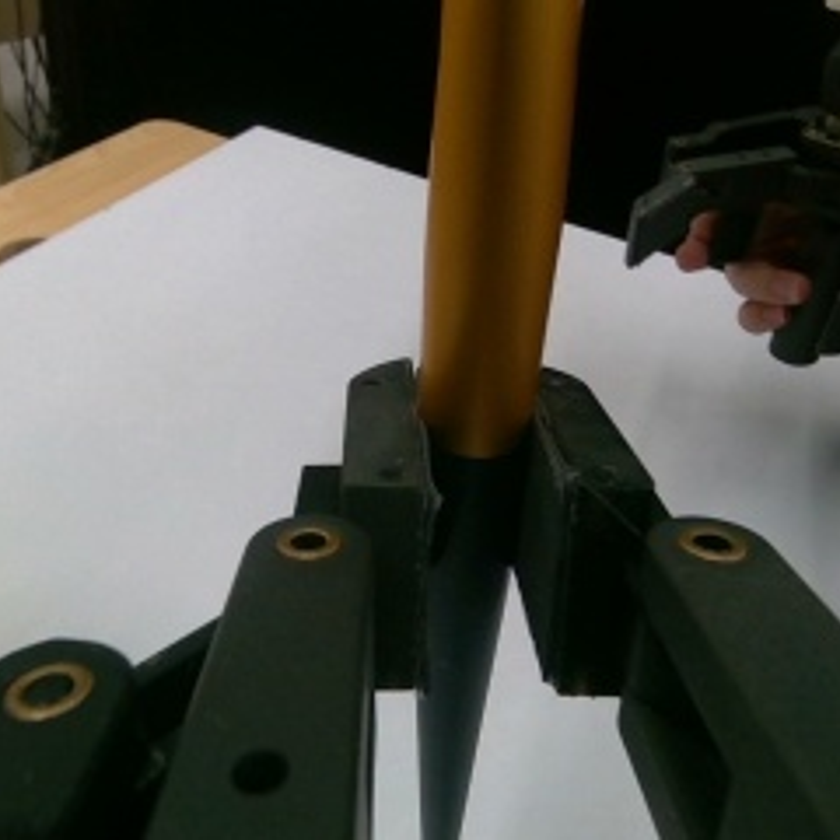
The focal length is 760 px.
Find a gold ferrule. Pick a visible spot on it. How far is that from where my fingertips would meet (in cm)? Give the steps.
Where the fingertips would meet: at (454, 463), depth ≈ 11.2 cm
Gold ferrule: at (512, 40), depth ≈ 7.5 cm
Ahead = object depth − fingertip depth = 7.5 − 11.2 = -3.7 cm
Right of the fingertips ≈ 0.2 cm
Down from the fingertips ≈ -4.4 cm
Distance = √(ahead² + right² + down²) = √((-3.7)² + 0.2² + (-4.4)²) = 5.8 cm
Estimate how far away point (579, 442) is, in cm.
8.5
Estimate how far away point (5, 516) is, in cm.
30.4
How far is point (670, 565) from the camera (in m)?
0.069
